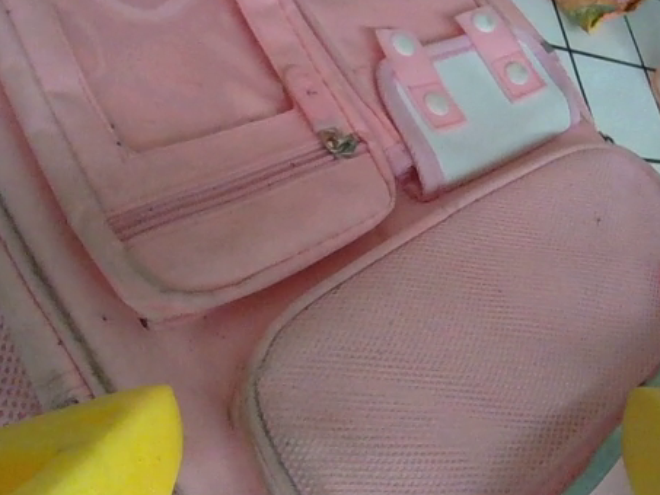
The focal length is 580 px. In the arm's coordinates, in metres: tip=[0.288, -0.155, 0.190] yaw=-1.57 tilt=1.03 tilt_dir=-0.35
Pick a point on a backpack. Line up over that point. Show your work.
Backpack: pixel (268, 165)
Going straight down, the gripper lands at: (233, 452)
Error right in the picture ≈ -0.001 m
Error up in the picture ≈ 0.094 m
Picture right, in the arm's axes = (cos(yaw), sin(yaw)) = (cos(-1.57), sin(-1.57)) = (0.001, -1.000)
Picture up, in the arm's axes = (-sin(yaw), cos(yaw)) = (1.000, 0.001)
Move = error right × picture right + error up × picture up = -0.001 × (0.001, -1.000) + 0.094 × (1.000, 0.001) = (0.094, 0.001) m
Goal = tip + move = (0.288, -0.155) + (0.094, 0.001) = (0.382, -0.154) m
Length of the move = √(0.094² + 0.001²) = 0.094 m
Already lined up (within 0.02 m)? 0.094 ≥ 0.02, so no
